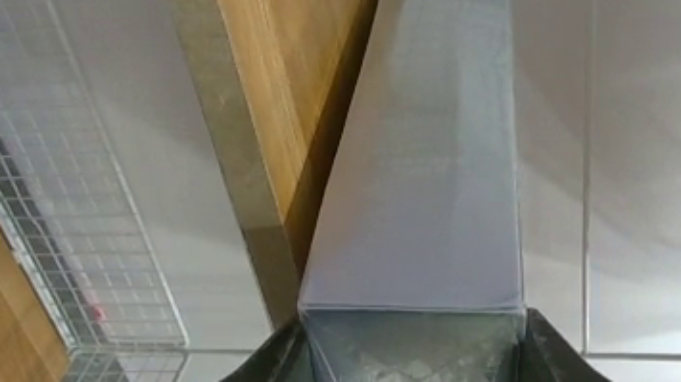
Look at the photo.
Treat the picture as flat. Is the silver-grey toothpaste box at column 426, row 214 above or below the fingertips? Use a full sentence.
In the picture, the silver-grey toothpaste box at column 426, row 214 is above the fingertips.
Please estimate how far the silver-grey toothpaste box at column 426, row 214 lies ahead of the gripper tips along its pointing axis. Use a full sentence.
Moving straight along its axis, the tool tip reaches the level of the silver-grey toothpaste box at column 426, row 214 after 1.3 cm.
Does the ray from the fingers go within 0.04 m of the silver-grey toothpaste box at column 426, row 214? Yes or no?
yes
